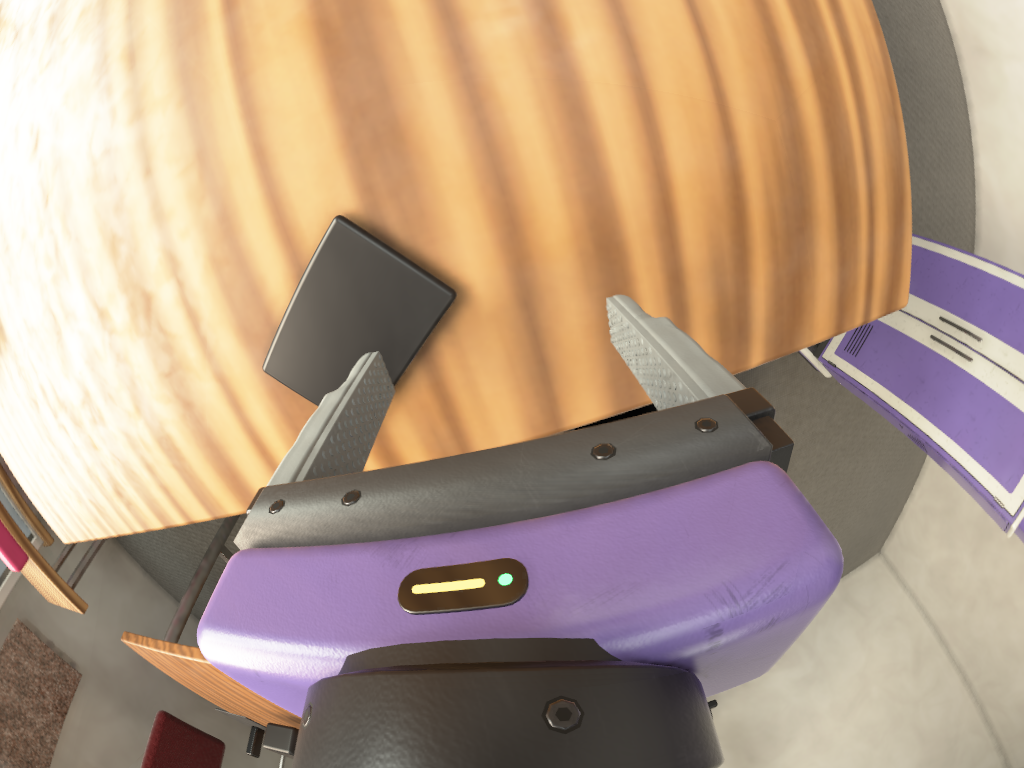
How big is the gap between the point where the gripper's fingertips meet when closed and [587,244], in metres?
0.08

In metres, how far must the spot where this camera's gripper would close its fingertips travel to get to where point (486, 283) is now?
0.04

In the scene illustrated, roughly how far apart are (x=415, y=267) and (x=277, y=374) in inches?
4.33

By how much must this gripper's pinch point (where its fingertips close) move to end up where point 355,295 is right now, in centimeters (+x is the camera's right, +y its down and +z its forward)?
(-7.6, -2.9, 0.8)

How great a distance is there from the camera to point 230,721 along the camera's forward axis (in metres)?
1.49

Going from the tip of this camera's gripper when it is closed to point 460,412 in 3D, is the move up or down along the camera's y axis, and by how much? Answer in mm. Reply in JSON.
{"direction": "down", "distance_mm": 36}

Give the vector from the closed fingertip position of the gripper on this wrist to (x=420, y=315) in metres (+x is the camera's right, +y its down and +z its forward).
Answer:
(-0.041, -0.018, 0.017)

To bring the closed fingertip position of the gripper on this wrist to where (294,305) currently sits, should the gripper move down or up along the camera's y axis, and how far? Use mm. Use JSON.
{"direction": "up", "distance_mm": 26}

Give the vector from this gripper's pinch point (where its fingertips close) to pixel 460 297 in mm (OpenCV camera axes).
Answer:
(-20, -29, 22)

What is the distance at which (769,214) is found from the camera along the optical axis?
192 mm

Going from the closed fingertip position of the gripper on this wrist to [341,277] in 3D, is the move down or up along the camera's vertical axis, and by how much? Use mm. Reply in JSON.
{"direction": "up", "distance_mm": 38}

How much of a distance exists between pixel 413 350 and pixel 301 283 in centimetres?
7.4

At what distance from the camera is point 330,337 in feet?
0.66

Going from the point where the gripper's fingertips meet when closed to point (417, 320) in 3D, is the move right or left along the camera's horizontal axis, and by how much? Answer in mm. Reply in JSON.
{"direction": "left", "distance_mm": 43}

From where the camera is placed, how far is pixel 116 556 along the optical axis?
4.362ft

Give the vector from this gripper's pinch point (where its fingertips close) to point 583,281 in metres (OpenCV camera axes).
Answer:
(0.047, -0.038, 0.023)

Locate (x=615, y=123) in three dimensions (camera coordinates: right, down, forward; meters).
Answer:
(0.054, -0.136, 0.168)

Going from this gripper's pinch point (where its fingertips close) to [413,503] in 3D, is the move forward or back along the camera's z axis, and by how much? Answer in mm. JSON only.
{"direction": "back", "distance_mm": 117}

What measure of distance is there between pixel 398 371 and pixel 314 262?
0.08 metres

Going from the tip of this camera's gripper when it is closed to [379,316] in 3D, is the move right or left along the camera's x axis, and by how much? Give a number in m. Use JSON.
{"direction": "left", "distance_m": 0.063}
